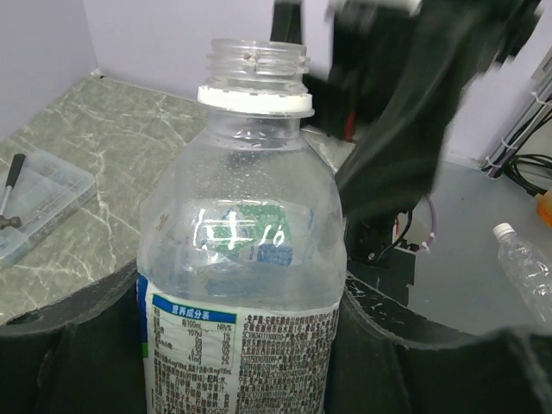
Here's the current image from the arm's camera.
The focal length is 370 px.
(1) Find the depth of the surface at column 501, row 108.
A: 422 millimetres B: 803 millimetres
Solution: B
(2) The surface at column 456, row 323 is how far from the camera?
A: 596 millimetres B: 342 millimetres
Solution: A
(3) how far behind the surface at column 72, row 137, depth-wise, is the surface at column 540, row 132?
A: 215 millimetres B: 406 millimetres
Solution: A
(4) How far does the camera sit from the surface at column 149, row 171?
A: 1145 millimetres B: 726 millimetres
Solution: B
